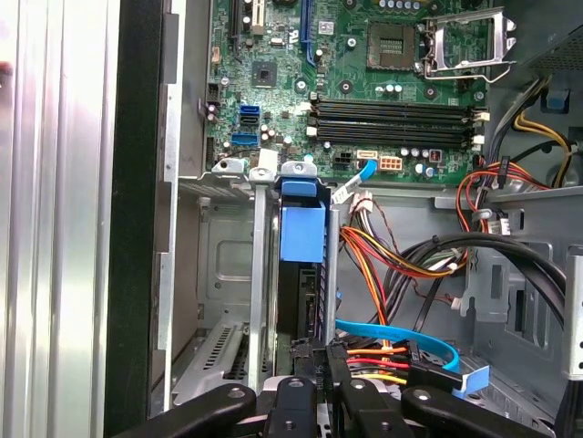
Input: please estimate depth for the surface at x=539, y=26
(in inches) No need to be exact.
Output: Looks like 11 in.
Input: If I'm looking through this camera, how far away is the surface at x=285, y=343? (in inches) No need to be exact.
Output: The surface at x=285, y=343 sits about 7 in away.
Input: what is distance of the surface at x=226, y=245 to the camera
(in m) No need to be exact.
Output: Depth: 0.33 m.
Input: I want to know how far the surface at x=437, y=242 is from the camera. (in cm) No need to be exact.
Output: Roughly 28 cm from the viewpoint.
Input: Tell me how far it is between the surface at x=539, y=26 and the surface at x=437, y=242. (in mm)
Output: It comes to 179 mm.
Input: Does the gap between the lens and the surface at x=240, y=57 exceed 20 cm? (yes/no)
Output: yes
